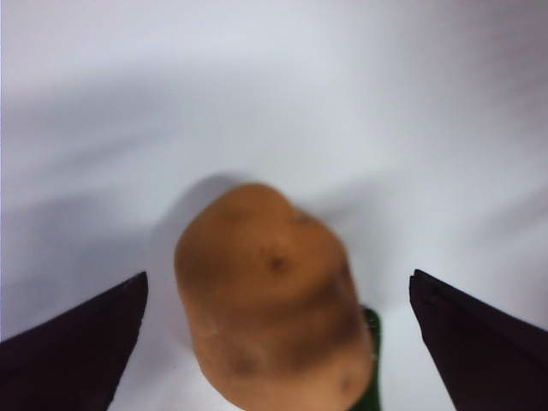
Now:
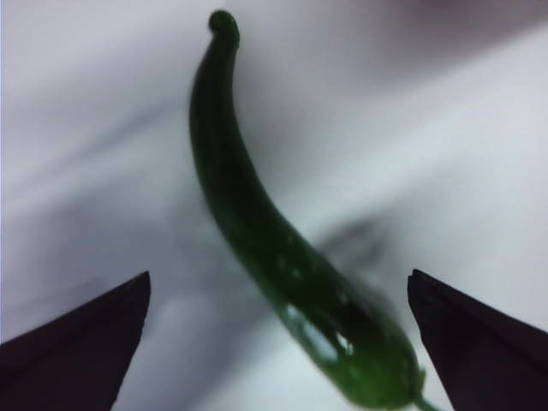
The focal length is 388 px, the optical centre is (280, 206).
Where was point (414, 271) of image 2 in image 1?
on the gripper
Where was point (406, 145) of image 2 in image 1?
out of view
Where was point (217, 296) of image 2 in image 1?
out of view
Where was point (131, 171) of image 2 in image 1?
out of view
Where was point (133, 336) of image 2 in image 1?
on the gripper
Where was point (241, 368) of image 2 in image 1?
out of view
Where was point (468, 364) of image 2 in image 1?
on the gripper
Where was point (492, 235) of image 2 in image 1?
out of view
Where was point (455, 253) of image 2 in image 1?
out of view
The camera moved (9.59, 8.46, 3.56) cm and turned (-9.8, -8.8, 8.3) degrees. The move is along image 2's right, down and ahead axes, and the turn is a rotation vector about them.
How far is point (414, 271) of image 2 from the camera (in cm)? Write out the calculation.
Match in image 1: it moves with the camera, so can't triangulate
Depth by eye ≈ 13.2 cm
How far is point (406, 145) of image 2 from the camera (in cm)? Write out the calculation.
Match in image 1: out of view, so can't triangulate
Depth by eye ≈ 16.6 cm
